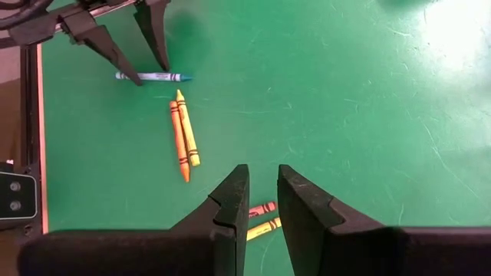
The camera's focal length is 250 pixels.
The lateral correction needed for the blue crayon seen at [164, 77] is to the left.
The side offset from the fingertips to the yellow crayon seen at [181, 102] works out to 8 centimetres left.
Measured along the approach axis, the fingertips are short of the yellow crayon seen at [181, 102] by 18 centimetres.
